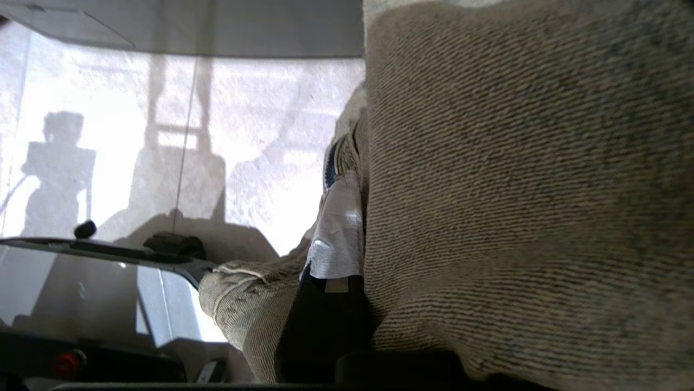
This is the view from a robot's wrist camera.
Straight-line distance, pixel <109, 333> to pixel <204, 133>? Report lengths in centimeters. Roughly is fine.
I'd say 36 cm.
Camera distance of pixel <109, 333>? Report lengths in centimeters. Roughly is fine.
I'd estimate 39 cm.
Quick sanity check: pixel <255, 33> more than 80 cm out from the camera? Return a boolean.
False
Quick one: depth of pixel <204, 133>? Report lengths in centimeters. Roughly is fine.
Roughly 64 cm.
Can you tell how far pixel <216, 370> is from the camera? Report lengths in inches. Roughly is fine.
I'd estimate 15 in.
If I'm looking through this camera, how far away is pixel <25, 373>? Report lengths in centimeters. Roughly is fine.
I'd say 39 cm.
